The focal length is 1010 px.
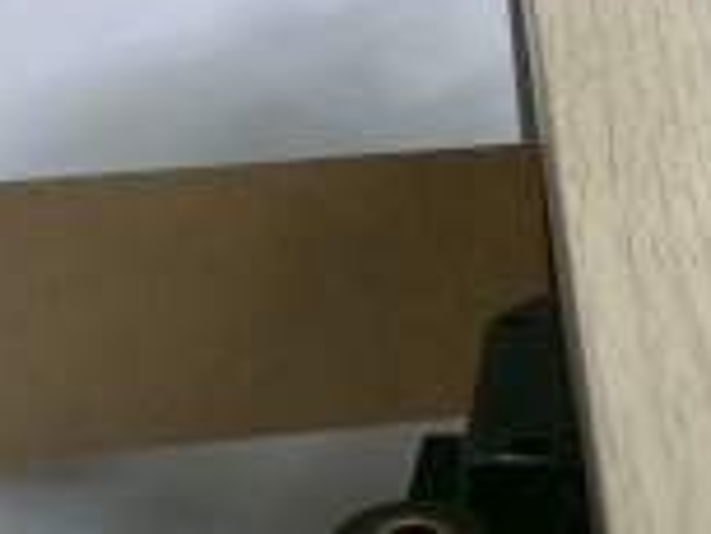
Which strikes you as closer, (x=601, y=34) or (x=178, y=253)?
(x=601, y=34)

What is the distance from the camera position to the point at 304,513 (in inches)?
10.16

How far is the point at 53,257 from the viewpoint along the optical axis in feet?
0.718

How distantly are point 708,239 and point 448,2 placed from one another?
0.399 metres

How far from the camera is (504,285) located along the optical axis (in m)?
0.211

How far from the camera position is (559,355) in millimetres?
97

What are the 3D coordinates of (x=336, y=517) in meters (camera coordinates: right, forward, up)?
(-0.004, 0.259, -0.064)

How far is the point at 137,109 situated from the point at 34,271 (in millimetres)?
144

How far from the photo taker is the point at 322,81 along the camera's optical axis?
0.392 meters

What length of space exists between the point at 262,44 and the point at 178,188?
0.197 m

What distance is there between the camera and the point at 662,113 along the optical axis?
0.296 feet

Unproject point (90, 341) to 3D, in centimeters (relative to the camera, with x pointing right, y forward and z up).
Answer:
(-5.3, 22.3, -1.6)

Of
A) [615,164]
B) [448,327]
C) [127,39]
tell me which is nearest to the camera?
[615,164]

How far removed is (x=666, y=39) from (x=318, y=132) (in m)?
0.274

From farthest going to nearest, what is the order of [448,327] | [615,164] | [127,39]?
1. [127,39]
2. [448,327]
3. [615,164]

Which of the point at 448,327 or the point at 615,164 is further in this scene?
the point at 448,327

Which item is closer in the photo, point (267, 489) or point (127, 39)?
point (267, 489)

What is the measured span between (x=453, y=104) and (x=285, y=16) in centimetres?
7.3

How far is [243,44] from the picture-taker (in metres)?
0.395

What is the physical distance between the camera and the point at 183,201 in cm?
21.3

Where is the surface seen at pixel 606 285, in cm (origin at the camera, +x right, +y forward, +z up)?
(1.9, 7.5, -0.1)

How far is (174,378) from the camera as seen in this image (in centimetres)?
22.3

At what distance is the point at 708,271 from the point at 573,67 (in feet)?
0.098
